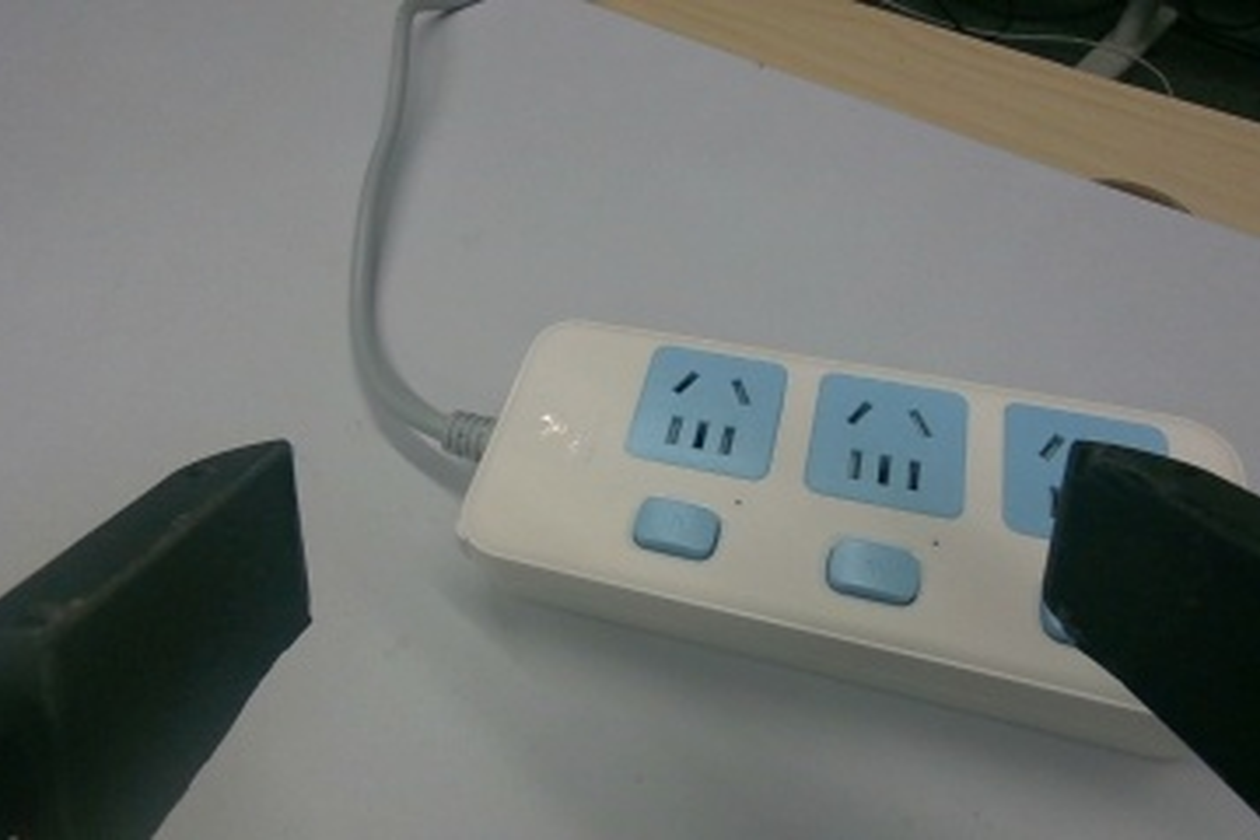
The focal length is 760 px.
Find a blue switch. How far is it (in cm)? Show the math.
Pixel: (677, 523)
Opposite edges: (635, 520), (720, 537)
Size in the image = sqrt((720 - 635)**2 + (537 - 520)**2) = 87 px
True size ~ 1.9 cm
Depth = focal length * true size / size in the image = 760 * 1.9 / 87 = 16.6 cm
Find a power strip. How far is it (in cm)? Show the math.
Pixel: (810, 509)
Opposite edges: (810, 663), (882, 370)
Size in the image = sqrt((882 - 810)**2 + (663 - 370)**2) = 302 px
True size ~ 7.2 cm
Depth = focal length * true size / size in the image = 760 * 7.2 / 302 = 18.1 cm
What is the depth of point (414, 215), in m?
0.279
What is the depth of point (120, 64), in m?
0.369
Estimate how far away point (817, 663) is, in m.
0.166
